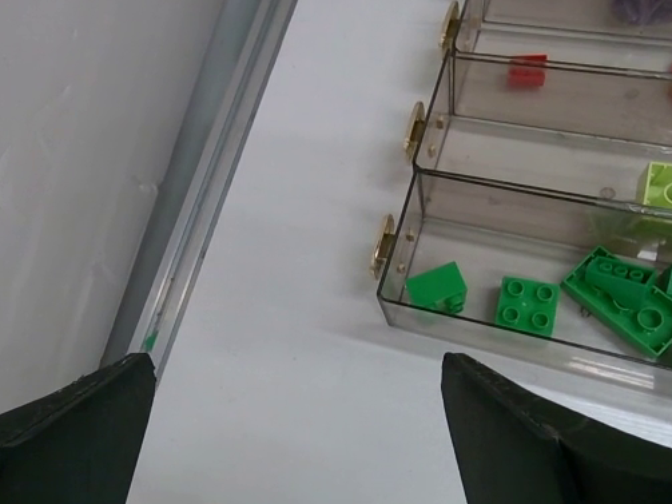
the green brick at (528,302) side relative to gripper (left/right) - right
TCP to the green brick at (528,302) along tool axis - 4.3 in
